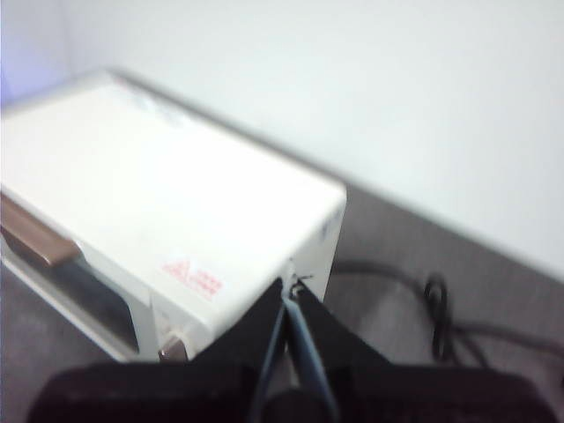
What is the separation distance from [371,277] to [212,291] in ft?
1.156

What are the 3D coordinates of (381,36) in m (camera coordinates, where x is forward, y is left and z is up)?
(0.600, -0.138, 0.261)

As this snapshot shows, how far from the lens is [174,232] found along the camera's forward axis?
0.328 metres

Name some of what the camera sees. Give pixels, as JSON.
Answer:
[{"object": "cord", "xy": [436, 304]}]

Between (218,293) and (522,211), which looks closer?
(218,293)

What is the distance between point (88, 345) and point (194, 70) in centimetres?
58.7

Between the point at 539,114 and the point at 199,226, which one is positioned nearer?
the point at 199,226

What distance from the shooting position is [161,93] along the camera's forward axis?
3.025 feet

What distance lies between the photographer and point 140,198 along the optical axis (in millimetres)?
355

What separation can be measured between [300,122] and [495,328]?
0.477 meters

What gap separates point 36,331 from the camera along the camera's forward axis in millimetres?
466

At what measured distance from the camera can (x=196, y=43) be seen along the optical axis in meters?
0.796

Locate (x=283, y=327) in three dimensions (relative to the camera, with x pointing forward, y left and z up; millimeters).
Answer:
(109, 2, -32)

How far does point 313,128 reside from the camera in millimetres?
759

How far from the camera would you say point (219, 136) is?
0.450 metres

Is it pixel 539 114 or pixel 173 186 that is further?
pixel 539 114

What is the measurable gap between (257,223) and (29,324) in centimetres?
32.9

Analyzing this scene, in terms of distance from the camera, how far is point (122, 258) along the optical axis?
303 mm
